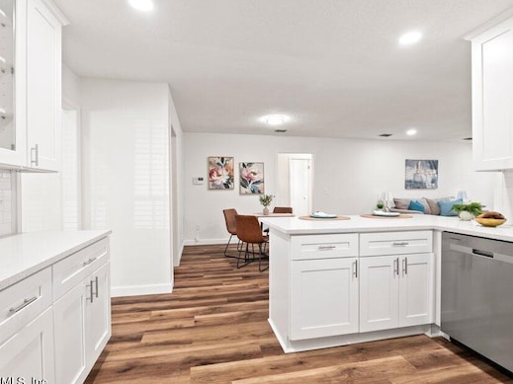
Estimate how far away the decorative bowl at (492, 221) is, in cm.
194.7
